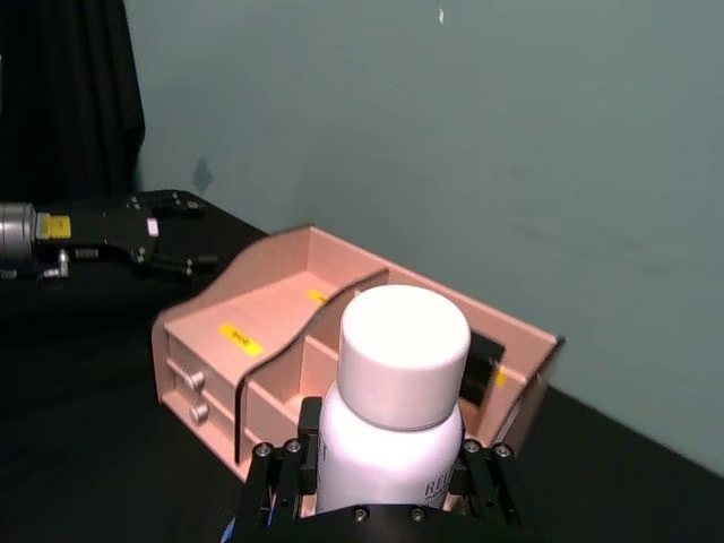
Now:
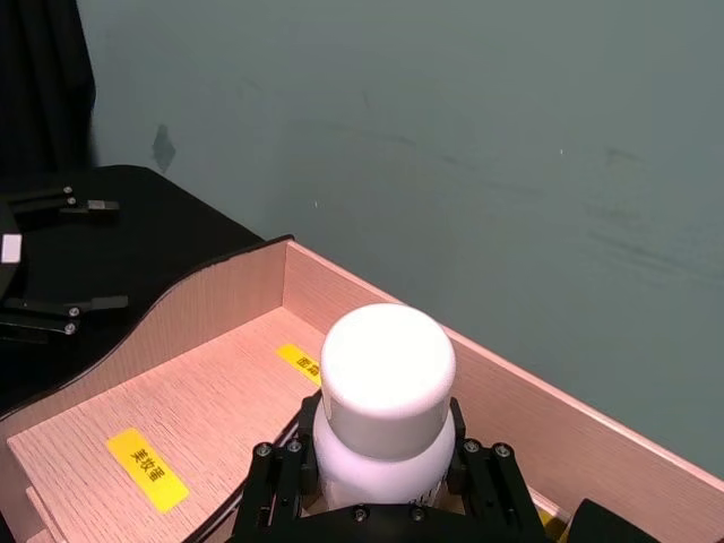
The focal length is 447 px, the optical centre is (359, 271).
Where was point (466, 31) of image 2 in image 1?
[421, 95]
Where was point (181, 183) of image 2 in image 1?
[216, 203]
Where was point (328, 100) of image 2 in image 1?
[332, 139]
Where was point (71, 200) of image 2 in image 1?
[178, 202]
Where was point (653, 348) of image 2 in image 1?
[547, 296]
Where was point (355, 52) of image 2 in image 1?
[351, 107]
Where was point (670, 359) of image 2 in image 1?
[557, 301]
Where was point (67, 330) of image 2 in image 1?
[187, 272]
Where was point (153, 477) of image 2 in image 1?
[244, 343]
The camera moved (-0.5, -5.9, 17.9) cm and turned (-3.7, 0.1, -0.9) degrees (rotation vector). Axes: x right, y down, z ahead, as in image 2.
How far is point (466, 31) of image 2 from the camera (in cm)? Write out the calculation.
In image 1: (421, 95)
Lens distortion: small
Corrected for the turn = (421, 95) rotated by (3.7, -0.1, 0.9) degrees = (425, 62)
Disparity in x = 425 − 466 = -41 px
Pixels from centre = 425 − 359 = 66 px
Depth = (focal length × move right − pixels from centre × move ahead) ÷ disparity = (447 × (-0.5) − 66 × 17.9) ÷ (-41) = (-223.5 − 1181.4) ÷ (-41) = -1404.9 ÷ (-41) = 34.3 cm
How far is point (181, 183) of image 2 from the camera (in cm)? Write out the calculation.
In image 1: (216, 203)
Lens distortion: small
Corrected for the turn = (216, 203) rotated by (3.7, -0.1, 0.9) degrees = (215, 171)
Disparity in x = 215 − 181 = 34 px
Pixels from centre = 215 − 359 = -144 px
Depth = (focal length × move right − pixels from centre × move ahead) ÷ disparity = (447 × (-0.5) − (-144) × 17.9) ÷ 34 = (-223.5 − (-2577.6)) ÷ 34 = 2354.1 ÷ 34 = 69.2 cm
